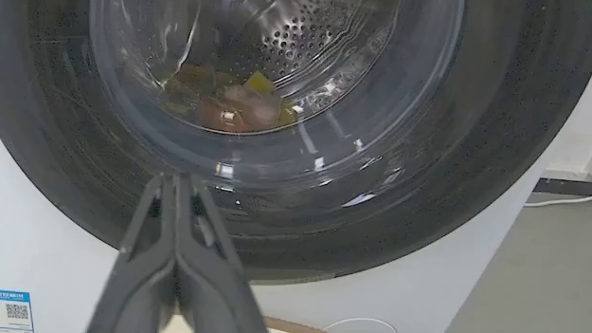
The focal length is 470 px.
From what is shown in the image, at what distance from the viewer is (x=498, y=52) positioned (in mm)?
411

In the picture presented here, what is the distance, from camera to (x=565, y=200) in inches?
50.49

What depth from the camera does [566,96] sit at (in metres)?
0.417

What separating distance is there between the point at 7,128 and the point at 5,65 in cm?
5.7

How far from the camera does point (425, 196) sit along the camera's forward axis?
465 mm

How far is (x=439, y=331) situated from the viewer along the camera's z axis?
65.1 centimetres

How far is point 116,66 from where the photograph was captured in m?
0.397

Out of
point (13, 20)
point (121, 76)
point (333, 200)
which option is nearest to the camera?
point (13, 20)

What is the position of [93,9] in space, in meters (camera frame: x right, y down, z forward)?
(-0.168, -0.132, 0.360)

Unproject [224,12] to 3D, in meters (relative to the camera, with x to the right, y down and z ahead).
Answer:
(-0.064, -0.139, 0.415)

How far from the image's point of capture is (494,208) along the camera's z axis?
544 mm

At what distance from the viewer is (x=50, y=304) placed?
1.692 ft

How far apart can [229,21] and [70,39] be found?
5.67 inches

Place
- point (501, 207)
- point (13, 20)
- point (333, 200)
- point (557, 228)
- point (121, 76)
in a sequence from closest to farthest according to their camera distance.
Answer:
point (13, 20)
point (121, 76)
point (333, 200)
point (501, 207)
point (557, 228)

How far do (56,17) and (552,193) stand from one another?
1258 millimetres

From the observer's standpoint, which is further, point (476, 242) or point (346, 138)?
point (476, 242)

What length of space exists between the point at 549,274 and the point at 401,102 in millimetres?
728

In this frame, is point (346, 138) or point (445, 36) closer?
point (445, 36)

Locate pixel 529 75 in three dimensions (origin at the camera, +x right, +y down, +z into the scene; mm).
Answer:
(180, -72, 415)

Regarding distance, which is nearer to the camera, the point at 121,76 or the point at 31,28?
the point at 31,28

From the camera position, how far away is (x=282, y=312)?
58.2 cm

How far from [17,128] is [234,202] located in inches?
8.42

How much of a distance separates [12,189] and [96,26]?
19.4 cm
